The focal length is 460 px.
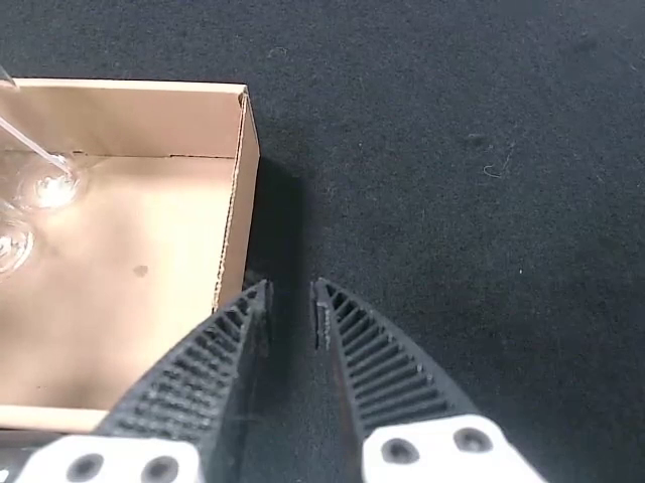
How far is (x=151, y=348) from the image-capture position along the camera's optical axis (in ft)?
0.691

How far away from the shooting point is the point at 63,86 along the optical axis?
0.697 ft

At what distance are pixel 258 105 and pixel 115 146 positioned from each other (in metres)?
0.084

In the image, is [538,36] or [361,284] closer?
[361,284]

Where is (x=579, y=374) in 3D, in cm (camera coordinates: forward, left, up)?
(19.8, -11.4, -6.1)

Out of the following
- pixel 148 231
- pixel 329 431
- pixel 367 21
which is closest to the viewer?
pixel 329 431

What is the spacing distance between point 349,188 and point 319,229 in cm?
2.9

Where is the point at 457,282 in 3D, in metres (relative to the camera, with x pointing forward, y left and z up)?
(0.219, -0.067, -0.023)

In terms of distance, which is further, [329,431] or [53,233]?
[53,233]

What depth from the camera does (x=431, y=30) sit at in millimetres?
295

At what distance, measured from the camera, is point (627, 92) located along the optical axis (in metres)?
0.265

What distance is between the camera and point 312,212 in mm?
240

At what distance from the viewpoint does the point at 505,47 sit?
0.936 feet

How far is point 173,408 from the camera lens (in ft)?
0.287

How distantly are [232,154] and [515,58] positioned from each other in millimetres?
182

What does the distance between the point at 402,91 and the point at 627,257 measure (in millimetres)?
148

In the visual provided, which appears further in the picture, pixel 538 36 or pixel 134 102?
pixel 538 36

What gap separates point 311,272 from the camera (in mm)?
225

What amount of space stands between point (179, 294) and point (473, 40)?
23.4 cm

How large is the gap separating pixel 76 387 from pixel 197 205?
0.336ft

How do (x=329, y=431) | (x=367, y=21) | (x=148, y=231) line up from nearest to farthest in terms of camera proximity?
(x=329, y=431)
(x=148, y=231)
(x=367, y=21)

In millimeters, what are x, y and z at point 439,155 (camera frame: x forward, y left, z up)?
(252, -68, 43)

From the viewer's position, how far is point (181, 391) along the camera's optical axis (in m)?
0.091
